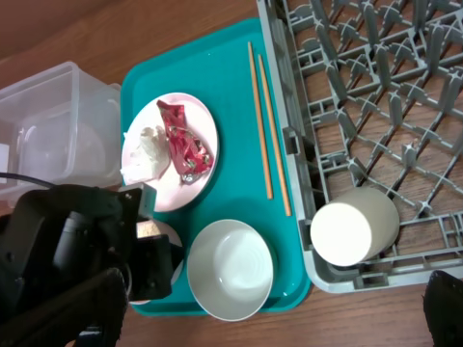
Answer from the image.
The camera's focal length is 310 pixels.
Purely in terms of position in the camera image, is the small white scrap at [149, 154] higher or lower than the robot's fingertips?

In the camera image, the small white scrap at [149, 154] appears higher than the robot's fingertips.

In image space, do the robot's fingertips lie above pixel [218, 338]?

Yes.

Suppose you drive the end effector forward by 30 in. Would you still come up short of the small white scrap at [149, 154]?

No

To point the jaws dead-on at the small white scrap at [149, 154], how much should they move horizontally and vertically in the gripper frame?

Shift 0.190 m to the left and 0.099 m down.

